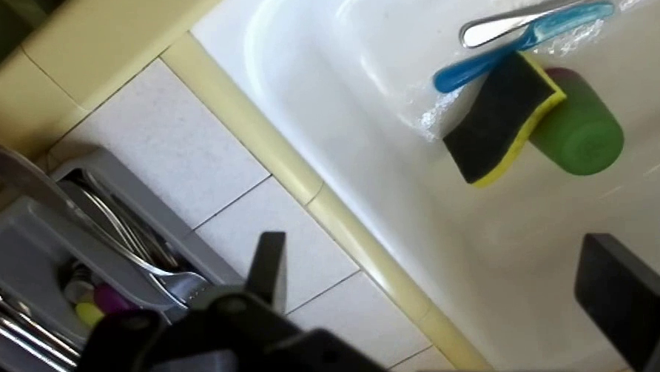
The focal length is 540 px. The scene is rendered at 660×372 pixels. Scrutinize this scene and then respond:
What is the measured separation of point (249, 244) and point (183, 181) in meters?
0.07

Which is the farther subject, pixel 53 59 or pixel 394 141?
pixel 394 141

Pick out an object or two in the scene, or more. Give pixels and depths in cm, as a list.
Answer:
- tiled counter (175, 124): 36.2 cm
- green cup (582, 128): 45.7 cm
- blue utensil (476, 69): 52.3 cm
- black-and-yellow sponge (504, 118): 50.1 cm

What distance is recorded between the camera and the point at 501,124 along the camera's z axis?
0.50 meters

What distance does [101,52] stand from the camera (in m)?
0.33

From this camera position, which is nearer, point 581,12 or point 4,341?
point 4,341

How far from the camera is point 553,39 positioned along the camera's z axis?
513 mm

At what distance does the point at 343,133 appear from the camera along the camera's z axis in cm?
46.3

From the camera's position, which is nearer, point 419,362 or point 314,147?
point 314,147

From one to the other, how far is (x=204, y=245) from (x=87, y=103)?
125mm

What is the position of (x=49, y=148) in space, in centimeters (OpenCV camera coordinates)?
(-19.0, -2.5, 36.9)

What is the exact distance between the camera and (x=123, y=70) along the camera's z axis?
33.7cm

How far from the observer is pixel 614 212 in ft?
2.00

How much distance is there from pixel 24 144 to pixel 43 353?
0.542ft

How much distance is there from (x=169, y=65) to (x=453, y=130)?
31.0cm

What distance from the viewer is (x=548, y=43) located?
51.4 cm

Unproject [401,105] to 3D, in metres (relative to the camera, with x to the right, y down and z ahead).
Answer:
(0.071, -0.080, 0.544)

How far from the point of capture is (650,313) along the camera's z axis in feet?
0.41
